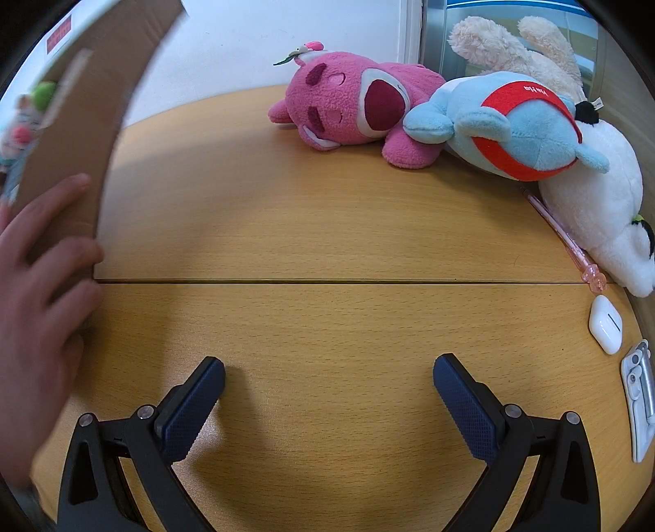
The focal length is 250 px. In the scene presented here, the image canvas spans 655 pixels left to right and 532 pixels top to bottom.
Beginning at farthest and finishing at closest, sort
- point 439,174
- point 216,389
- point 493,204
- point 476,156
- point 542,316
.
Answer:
point 439,174 > point 493,204 > point 476,156 > point 542,316 > point 216,389

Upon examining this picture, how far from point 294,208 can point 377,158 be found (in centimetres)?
11.3

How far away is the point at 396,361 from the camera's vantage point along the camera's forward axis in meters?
0.109

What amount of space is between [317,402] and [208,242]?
12.5 centimetres

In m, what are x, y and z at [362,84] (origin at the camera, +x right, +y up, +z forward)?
(0.032, 0.182, 0.177)

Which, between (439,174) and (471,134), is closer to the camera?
(471,134)

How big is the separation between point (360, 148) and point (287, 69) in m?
0.620

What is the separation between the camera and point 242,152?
9.67 inches

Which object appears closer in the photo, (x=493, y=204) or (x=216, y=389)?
(x=216, y=389)

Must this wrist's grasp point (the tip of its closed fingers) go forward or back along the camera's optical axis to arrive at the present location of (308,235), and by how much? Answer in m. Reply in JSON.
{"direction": "forward", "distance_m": 0.030}

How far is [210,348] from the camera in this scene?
11.3cm

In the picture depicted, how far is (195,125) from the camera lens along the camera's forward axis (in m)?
0.360

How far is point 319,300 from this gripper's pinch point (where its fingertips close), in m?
0.028

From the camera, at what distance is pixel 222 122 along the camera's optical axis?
0.341m

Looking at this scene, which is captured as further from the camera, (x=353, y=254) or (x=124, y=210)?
(x=124, y=210)

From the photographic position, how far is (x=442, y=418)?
9.2cm

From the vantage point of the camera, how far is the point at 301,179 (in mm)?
202

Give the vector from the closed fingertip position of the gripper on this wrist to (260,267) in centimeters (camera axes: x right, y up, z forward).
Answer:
(-4.0, 4.6, 1.4)

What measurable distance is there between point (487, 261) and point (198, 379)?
176mm

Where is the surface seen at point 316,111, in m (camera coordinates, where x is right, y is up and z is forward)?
(-0.011, 0.165, 0.202)

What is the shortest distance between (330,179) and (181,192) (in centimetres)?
14.4

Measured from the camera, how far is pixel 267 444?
0.087 metres

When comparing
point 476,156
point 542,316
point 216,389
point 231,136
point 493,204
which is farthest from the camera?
point 231,136

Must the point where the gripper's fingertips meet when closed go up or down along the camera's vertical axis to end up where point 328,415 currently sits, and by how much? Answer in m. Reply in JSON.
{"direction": "down", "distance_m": 0.019}

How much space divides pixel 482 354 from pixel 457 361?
0.033 m

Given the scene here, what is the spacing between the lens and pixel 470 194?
194mm

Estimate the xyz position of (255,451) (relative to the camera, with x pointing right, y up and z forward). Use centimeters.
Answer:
(-3.0, -7.0, 8.5)
